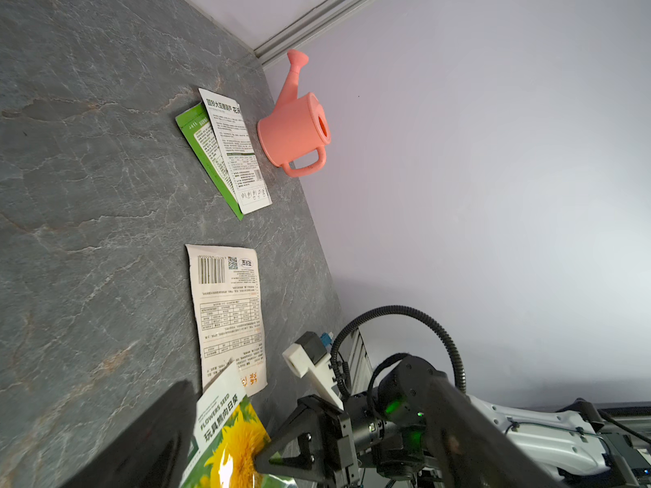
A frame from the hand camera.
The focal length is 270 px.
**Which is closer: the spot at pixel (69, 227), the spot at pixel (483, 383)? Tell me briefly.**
The spot at pixel (69, 227) is the nearer one.

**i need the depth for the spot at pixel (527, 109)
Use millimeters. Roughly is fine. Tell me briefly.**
I'd say 596 mm.

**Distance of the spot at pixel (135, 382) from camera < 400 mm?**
yes

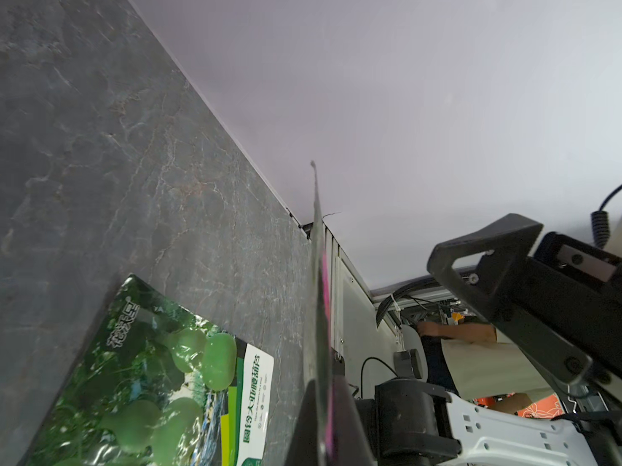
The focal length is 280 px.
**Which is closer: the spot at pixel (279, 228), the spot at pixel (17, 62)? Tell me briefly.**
The spot at pixel (17, 62) is the nearer one.

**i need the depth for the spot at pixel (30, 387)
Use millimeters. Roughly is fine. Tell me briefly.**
I'd say 142 mm.

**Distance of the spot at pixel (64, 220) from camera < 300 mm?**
yes

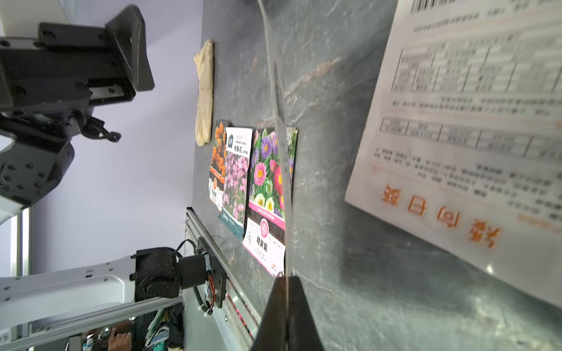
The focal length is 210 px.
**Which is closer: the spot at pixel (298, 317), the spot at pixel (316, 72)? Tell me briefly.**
The spot at pixel (298, 317) is the nearer one.

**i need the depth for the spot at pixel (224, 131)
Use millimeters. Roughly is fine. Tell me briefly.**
I'd say 432 mm.

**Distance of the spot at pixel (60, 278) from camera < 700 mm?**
yes

